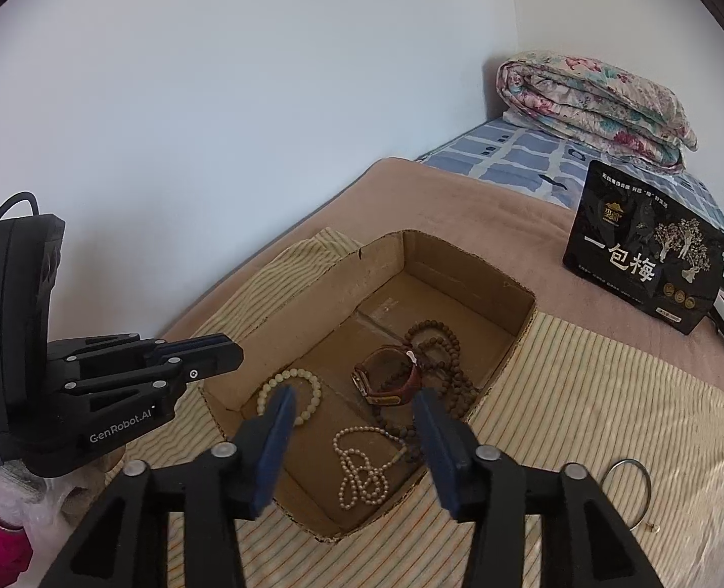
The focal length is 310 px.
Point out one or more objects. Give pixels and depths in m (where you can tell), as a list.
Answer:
- long dark bead strand (442,357)
- striped cloth (575,389): 0.239 m
- cardboard box (449,282): 0.324 m
- brown-strap watch (391,377): 0.269 m
- thin metal bangle (627,490)
- cream bead bracelet (315,386)

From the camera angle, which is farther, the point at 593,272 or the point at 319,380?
the point at 593,272

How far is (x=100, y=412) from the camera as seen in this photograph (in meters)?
0.084

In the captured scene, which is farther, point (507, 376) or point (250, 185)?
point (250, 185)

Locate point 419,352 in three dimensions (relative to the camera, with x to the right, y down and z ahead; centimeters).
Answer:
(5.4, 5.4, 28.1)

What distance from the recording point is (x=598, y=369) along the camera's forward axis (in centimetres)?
24.5

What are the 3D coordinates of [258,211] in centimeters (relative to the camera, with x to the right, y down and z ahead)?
(-15.4, -12.6, 43.7)

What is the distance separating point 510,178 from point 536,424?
0.520 m

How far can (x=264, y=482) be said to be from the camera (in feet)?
0.226

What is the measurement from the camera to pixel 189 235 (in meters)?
0.363

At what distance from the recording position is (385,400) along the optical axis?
0.232 metres

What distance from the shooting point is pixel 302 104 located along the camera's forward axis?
41.1 cm

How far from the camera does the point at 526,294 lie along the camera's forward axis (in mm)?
251

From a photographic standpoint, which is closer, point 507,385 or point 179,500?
point 179,500

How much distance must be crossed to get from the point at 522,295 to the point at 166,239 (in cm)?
40.8

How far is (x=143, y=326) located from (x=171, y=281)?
0.075 meters

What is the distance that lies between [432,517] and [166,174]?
1.459 ft

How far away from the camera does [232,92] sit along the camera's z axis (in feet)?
1.043
